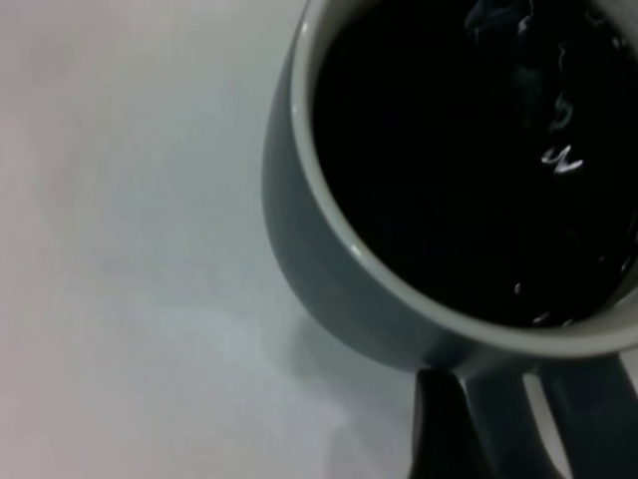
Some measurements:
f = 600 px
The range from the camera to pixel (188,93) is 197 millimetres.
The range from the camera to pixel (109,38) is 197 millimetres.
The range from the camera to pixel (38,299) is 184 millimetres.
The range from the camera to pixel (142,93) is 196 millimetres.
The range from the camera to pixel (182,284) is 188 millimetres.
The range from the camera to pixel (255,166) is 195 millimetres.
